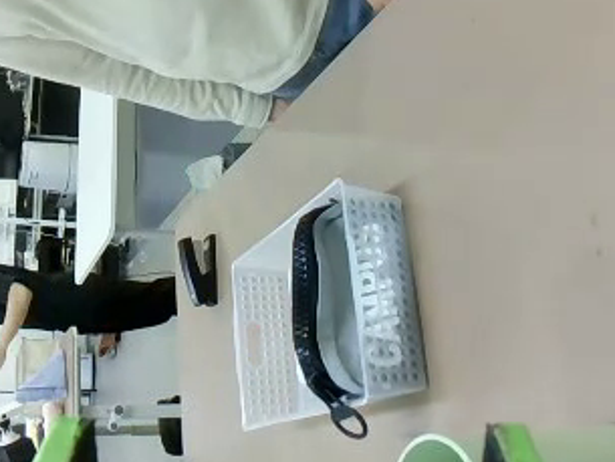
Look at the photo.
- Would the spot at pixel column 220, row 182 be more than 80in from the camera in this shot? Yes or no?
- No.
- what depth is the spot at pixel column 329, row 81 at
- 34.1in from the camera.
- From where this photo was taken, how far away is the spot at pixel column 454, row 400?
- Roughly 24.6in from the viewpoint.
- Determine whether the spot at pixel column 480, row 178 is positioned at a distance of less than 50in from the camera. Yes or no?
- Yes.
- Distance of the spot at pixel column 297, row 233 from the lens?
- The depth is 27.4in.
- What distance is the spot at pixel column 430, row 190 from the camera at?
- I'd say 26.6in.
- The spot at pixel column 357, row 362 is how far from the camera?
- The camera is 25.3in from the spot at pixel column 357, row 362.
